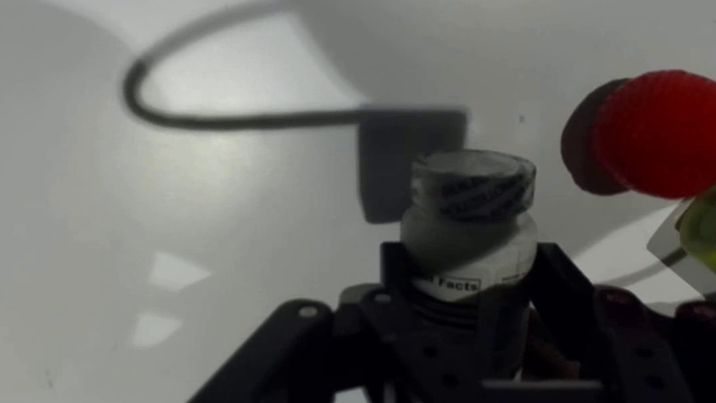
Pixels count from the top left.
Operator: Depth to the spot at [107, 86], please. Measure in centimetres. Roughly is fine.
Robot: 18 centimetres or so.
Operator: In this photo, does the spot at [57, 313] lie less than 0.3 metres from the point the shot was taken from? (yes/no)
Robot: Yes.
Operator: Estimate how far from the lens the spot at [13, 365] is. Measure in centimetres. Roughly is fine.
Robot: Close to 22 centimetres.
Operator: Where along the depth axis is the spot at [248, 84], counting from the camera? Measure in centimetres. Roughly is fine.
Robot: 18 centimetres or so.
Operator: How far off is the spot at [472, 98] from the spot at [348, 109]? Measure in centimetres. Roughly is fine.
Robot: Close to 5 centimetres.
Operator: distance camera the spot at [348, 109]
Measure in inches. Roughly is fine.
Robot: 7 inches from the camera.
